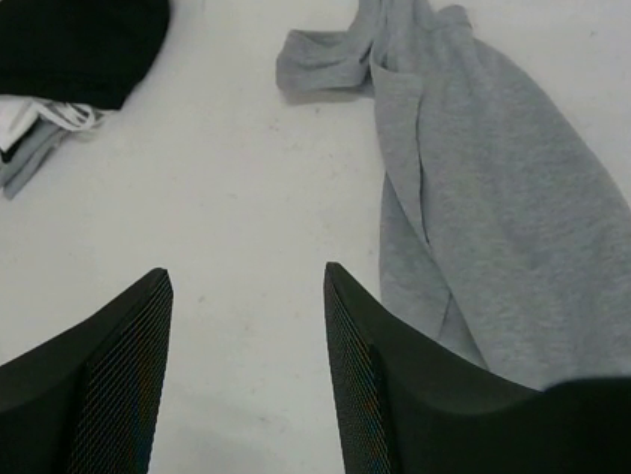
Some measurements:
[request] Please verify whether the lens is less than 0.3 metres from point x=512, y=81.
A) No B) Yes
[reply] A) No
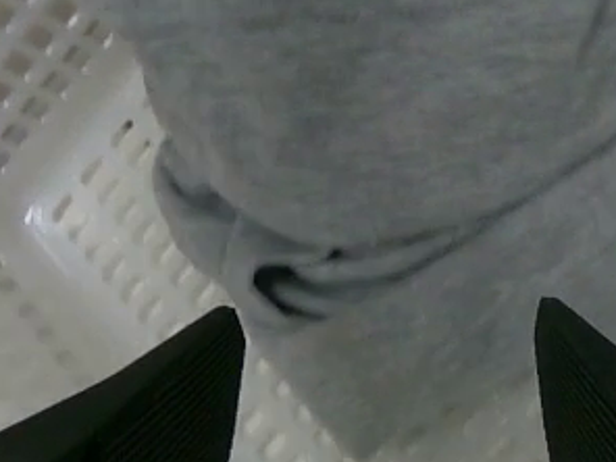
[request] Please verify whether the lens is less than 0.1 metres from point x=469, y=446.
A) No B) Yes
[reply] A) No
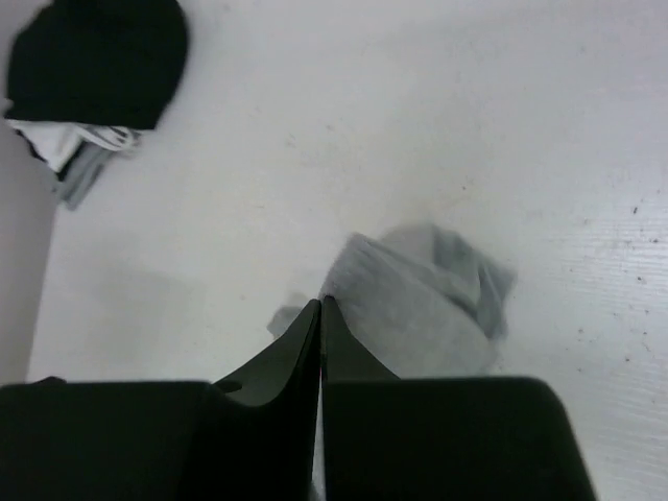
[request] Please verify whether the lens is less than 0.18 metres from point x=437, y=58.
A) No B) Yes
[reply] A) No
